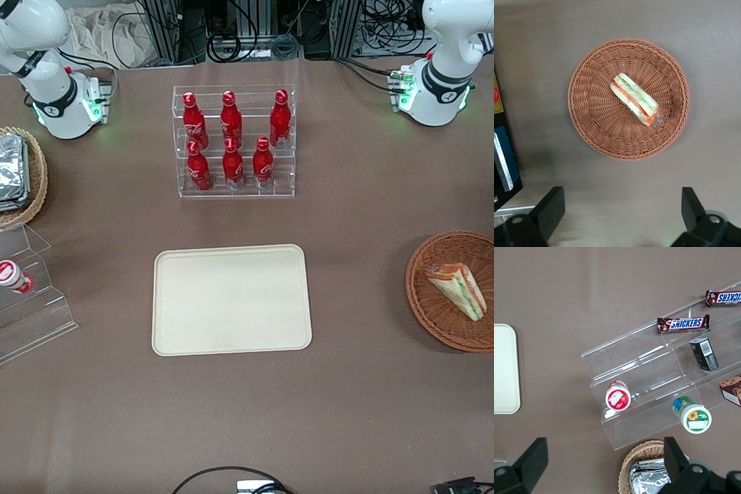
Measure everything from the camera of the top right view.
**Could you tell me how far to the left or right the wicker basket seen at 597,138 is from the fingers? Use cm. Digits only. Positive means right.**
-9.7

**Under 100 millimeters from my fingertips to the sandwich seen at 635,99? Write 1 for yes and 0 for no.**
0

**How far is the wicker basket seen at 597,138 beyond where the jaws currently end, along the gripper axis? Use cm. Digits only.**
35.9

